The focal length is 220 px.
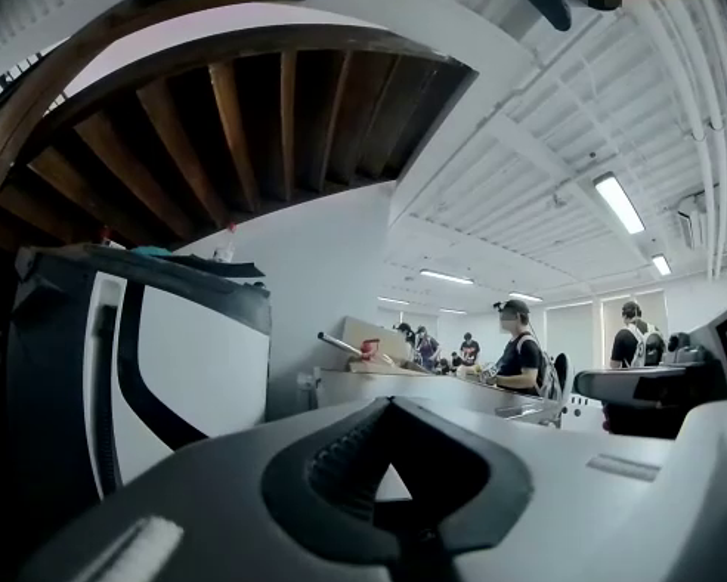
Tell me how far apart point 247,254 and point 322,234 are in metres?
0.63

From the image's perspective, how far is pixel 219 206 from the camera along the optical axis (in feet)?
4.68

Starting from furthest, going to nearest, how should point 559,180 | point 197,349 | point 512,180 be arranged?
point 512,180, point 559,180, point 197,349

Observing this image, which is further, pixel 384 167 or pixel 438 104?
pixel 384 167

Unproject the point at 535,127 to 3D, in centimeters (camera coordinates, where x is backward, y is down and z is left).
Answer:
(-125.5, -135.3, -135.6)

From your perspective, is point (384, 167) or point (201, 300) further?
point (384, 167)

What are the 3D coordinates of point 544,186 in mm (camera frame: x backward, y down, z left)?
(-1852, -1168, -1953)

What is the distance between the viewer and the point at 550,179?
172.1 cm

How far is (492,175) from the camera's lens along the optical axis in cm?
193.4

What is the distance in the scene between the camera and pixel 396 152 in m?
1.79

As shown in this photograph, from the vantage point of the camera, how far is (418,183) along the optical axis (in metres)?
1.95

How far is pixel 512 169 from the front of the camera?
70.18 inches

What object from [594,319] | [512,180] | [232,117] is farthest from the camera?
[594,319]

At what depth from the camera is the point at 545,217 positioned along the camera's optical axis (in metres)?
2.32

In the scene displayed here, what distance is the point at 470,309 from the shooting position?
522.3 centimetres

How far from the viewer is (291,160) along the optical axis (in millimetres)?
1398

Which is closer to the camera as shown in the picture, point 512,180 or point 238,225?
point 238,225

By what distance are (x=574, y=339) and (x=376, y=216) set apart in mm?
6241

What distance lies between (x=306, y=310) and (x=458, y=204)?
2.19 meters

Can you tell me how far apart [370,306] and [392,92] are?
63.88 inches

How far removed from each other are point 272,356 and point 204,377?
136.0 centimetres

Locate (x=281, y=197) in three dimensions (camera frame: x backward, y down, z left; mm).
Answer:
(-1664, -735, 656)

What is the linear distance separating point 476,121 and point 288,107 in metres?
1.18
